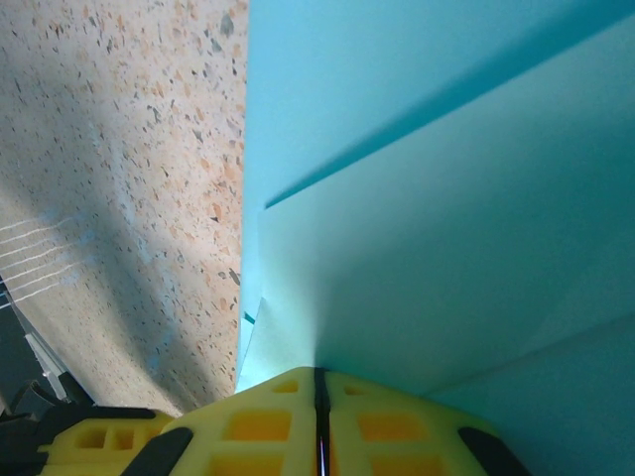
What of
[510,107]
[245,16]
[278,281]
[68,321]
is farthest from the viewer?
[68,321]

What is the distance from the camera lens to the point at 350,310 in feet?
0.243

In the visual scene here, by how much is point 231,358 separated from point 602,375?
3.95 inches

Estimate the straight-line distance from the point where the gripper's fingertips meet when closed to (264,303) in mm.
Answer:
24

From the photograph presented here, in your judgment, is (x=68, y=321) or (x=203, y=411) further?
(x=68, y=321)

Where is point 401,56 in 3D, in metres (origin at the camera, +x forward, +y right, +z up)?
(0.050, 0.011, 0.024)

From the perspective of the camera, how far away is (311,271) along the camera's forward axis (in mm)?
78

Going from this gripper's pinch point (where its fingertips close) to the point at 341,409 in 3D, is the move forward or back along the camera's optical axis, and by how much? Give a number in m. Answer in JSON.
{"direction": "back", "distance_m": 0.025}

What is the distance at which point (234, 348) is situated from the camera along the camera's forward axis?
0.120 metres

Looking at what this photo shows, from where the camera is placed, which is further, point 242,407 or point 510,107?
point 242,407

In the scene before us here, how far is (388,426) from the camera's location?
2.73 inches

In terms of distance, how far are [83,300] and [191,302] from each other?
0.150 m

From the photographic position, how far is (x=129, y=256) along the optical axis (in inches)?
5.88

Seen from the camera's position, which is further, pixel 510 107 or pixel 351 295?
pixel 351 295

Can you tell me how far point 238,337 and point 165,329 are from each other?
0.057 metres

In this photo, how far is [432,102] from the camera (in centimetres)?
5.0

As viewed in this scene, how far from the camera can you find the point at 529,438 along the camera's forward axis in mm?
61

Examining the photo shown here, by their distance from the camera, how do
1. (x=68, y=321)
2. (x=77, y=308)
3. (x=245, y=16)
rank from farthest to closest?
(x=68, y=321), (x=77, y=308), (x=245, y=16)

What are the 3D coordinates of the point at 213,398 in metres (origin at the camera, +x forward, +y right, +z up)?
(0.150, -0.041, -0.061)

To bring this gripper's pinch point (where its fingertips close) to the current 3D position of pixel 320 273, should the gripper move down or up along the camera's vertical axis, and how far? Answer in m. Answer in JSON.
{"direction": "up", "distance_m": 0.029}

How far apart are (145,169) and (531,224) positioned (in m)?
0.101

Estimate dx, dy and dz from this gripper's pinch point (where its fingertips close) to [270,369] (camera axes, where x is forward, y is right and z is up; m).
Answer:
(0.012, -0.014, 0.000)

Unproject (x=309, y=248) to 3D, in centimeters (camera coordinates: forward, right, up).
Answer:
(7.6, -0.2, -0.1)

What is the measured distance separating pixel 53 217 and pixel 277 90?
193 mm

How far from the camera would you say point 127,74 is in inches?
3.83

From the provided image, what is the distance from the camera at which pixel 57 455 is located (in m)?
0.132

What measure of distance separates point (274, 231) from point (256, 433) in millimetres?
39
